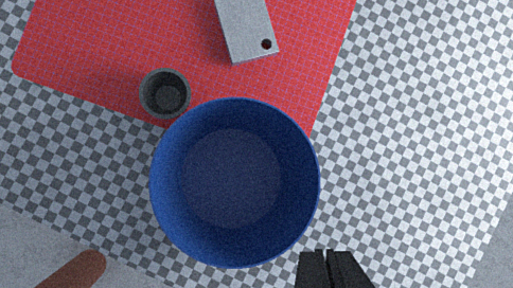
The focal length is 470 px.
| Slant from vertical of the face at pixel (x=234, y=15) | 90° |
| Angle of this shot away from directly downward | 6° |
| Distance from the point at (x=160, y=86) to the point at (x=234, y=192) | 153 millimeters |
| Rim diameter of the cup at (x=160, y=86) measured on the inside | 48 millimeters |
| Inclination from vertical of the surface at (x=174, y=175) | 21° |
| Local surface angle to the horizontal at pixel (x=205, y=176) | 0° |
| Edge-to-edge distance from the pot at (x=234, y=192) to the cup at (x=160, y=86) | 16 millimeters |
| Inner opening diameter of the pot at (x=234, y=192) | 166 millimeters |
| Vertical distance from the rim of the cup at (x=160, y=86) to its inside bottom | 40 millimeters |
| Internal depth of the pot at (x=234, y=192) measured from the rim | 98 millimeters |
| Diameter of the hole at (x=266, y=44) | 13 millimeters |
